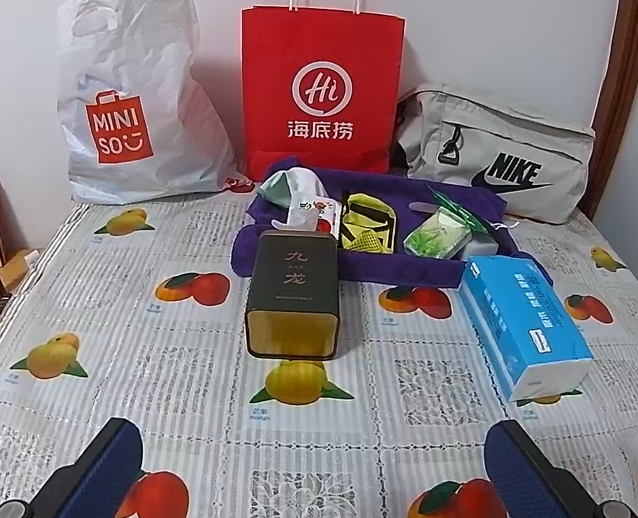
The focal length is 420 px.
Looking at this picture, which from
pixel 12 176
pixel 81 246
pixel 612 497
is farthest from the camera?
pixel 12 176

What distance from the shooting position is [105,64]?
1.407 ft

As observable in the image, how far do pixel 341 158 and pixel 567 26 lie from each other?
1.777 feet

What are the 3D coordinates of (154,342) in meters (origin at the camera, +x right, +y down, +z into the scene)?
(-0.160, 0.079, 0.377)

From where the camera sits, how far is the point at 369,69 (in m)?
0.555

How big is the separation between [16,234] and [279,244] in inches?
28.74

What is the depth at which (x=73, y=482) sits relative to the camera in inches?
2.68

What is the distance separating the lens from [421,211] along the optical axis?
60.0 centimetres

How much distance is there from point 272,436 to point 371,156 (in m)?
0.462

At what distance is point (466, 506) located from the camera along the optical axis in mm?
265

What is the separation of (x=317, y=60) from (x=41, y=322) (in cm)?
48.5

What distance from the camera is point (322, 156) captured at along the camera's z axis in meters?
0.631

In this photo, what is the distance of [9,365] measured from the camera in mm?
326

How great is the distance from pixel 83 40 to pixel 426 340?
53.3 cm

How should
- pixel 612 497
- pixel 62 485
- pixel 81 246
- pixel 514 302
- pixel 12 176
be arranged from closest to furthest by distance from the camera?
1. pixel 62 485
2. pixel 612 497
3. pixel 514 302
4. pixel 81 246
5. pixel 12 176

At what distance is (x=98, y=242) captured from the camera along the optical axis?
50.1 cm

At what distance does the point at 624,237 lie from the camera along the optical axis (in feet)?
2.336

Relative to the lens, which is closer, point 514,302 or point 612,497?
point 612,497

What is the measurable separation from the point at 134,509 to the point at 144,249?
32.8 cm

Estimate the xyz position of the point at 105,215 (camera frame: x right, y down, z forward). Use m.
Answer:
(-0.310, -0.070, 0.553)

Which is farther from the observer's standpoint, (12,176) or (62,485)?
(12,176)

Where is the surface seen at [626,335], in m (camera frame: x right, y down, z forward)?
(0.402, 0.087, 0.431)

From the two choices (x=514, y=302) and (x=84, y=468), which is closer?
(x=84, y=468)
